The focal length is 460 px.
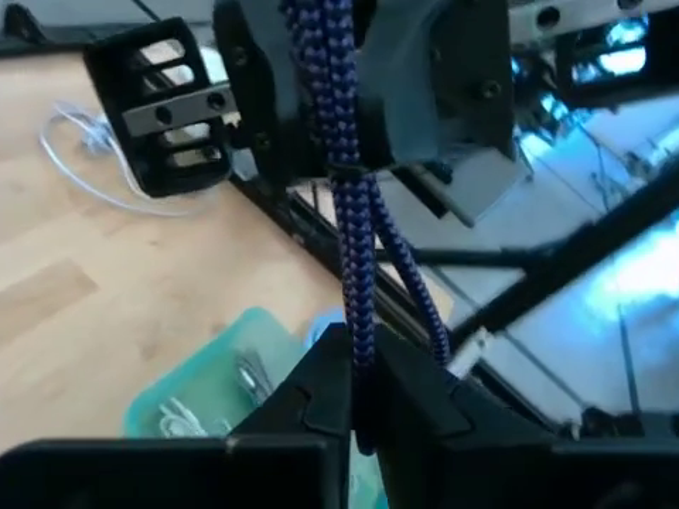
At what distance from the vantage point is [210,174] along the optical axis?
171 mm

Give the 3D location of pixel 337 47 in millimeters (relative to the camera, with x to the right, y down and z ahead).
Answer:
(0, -32, 71)

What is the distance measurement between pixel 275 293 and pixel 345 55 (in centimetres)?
54.3

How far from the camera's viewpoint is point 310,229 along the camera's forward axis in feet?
2.30

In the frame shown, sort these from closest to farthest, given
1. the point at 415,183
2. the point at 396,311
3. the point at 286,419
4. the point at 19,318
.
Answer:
the point at 286,419, the point at 19,318, the point at 396,311, the point at 415,183

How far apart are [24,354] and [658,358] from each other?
13.798ft

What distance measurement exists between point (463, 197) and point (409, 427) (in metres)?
0.94

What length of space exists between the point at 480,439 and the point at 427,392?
0.049ft

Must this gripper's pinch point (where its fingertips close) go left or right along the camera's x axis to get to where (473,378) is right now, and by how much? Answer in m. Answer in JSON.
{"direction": "right", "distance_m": 0.198}

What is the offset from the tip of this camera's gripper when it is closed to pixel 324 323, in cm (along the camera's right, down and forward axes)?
(-2.5, 7.3, 50.9)

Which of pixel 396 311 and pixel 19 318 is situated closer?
pixel 19 318

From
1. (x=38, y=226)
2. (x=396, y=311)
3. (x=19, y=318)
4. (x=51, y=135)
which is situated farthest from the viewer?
(x=396, y=311)

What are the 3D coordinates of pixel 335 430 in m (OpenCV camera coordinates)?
(-0.001, 0.023, 0.061)

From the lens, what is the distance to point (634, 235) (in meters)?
0.50

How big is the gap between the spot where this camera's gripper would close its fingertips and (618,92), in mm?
114

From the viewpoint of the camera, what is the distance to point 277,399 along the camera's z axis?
0.224ft

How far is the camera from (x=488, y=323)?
62.4cm

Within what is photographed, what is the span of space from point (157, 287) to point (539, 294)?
0.45 meters

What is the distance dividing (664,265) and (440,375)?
5.07 m

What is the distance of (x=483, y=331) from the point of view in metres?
0.63

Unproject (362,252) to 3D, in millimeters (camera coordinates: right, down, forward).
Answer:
(4, 0, 85)

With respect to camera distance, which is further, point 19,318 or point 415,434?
point 19,318

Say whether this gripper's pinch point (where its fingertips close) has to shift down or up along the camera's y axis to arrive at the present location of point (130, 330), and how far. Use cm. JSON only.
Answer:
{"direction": "down", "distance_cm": 5.7}

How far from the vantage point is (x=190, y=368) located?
0.46 metres

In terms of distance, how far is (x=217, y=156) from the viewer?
0.17 metres

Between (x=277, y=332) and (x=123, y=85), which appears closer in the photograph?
(x=123, y=85)

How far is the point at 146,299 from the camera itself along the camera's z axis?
48.5 cm
